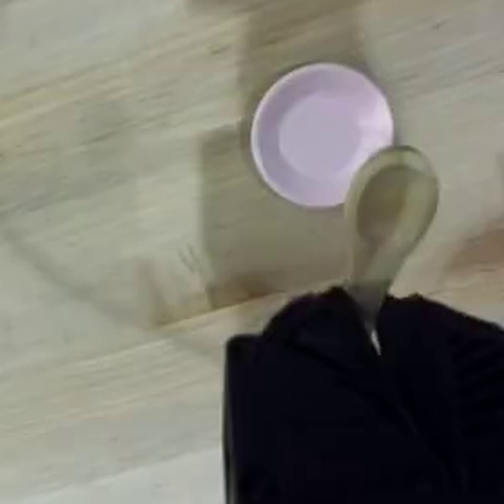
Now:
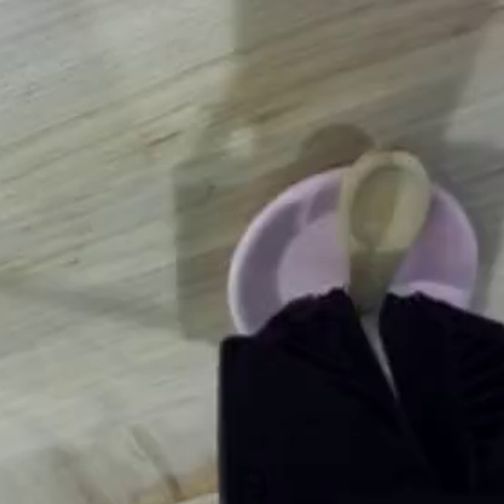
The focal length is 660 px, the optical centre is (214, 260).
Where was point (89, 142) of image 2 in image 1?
[180, 50]
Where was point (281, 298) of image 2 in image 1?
[282, 151]
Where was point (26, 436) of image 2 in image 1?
[123, 246]
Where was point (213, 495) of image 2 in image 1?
[237, 305]
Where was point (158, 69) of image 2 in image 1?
[218, 11]
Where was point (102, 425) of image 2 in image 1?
[171, 240]
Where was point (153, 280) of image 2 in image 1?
[208, 137]
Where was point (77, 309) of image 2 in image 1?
[163, 154]
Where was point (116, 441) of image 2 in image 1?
[178, 254]
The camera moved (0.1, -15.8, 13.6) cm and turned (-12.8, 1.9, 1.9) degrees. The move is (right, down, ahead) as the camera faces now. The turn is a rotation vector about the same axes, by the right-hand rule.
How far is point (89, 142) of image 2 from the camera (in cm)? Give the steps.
Match in image 1: (180, 50)
Lens distortion: small
Corrected for the turn = (180, 50) rotated by (12.8, -1.9, -1.9) degrees = (143, -127)
Disparity in y = -127 - 142 = -269 px
Pixels from centre = -127 - 260 = -387 px
Depth = (focal length * move down - pixels from centre * move ahead) / disparity = (660 * (-15.8) - (-387) * 13.6) / (-269) = (-10428 - (-5263.2)) / (-269) = -5164.8 / (-269) = 19.2 cm
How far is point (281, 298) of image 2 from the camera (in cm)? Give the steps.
Match in image 1: (282, 151)
Lens distortion: small
Corrected for the turn = (282, 151) rotated by (12.8, -1.9, -1.9) degrees = (257, -10)
Disparity in y = -10 - 298 = -308 px
Pixels from centre = -10 - 260 = -270 px
Depth = (focal length * move down - pixels from centre * move ahead) / disparity = (660 * (-15.8) - (-270) * 13.6) / (-308) = (-10428 - (-3672)) / (-308) = -6756 / (-308) = 21.9 cm
